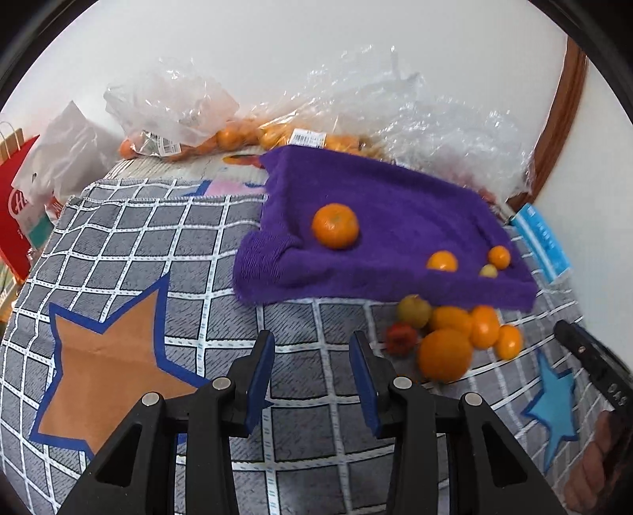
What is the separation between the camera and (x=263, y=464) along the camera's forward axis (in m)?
0.10

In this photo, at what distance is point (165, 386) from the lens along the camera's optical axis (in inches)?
4.70

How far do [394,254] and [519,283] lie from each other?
6.35 inches

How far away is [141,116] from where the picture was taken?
17.1 cm

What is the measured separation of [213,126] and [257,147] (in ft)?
0.33

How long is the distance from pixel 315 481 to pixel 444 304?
0.18 metres

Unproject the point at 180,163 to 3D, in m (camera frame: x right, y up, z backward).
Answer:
(-0.188, 0.159, -0.282)

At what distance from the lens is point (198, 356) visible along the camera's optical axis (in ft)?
0.45

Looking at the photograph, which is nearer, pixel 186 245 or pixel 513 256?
pixel 186 245

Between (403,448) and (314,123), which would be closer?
(403,448)

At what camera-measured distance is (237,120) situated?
0.33 m

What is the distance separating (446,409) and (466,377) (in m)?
0.13

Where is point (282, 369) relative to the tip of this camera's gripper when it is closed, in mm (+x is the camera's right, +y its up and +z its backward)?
(-19, -24, -14)

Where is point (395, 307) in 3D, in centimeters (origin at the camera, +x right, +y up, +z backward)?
(7.0, -2.7, -19.6)

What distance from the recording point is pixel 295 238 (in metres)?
0.17

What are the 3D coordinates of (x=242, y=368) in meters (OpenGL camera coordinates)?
(-0.027, -0.035, -0.085)

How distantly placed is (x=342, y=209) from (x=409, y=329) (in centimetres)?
11.5

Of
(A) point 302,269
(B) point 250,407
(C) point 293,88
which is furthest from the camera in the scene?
(C) point 293,88

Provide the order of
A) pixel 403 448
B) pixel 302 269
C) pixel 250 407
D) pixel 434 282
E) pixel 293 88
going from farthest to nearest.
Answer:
pixel 293 88, pixel 434 282, pixel 302 269, pixel 250 407, pixel 403 448

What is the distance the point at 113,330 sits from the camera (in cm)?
12.9

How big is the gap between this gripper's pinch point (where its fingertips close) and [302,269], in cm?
5.1

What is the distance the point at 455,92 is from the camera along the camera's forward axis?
0.33m

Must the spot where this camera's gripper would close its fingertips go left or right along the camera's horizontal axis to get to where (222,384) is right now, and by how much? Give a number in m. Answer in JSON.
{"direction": "left", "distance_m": 0.031}

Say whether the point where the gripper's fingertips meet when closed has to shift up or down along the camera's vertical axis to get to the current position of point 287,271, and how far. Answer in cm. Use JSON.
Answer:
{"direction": "up", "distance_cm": 3.7}

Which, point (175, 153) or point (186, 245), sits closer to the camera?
point (186, 245)

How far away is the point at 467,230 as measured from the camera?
0.30 m

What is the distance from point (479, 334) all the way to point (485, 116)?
292 millimetres
